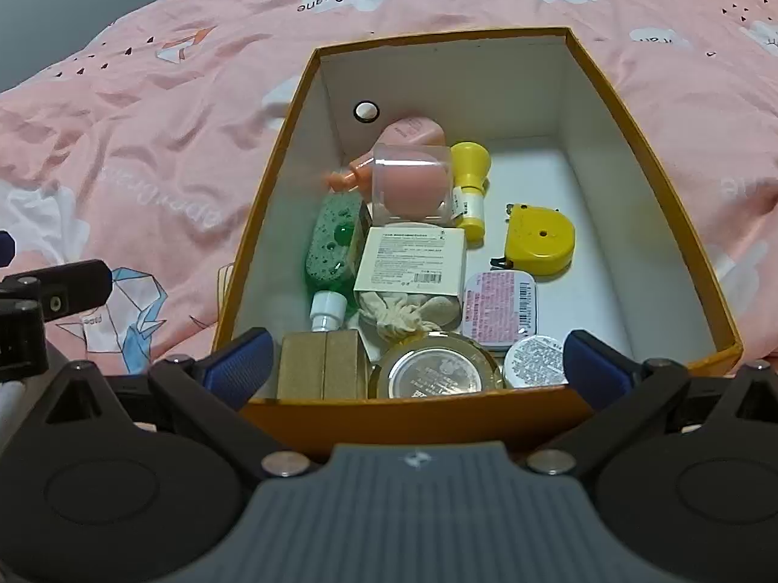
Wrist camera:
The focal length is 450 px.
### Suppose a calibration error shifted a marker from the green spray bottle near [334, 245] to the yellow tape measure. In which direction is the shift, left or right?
right

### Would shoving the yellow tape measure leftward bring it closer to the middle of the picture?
yes

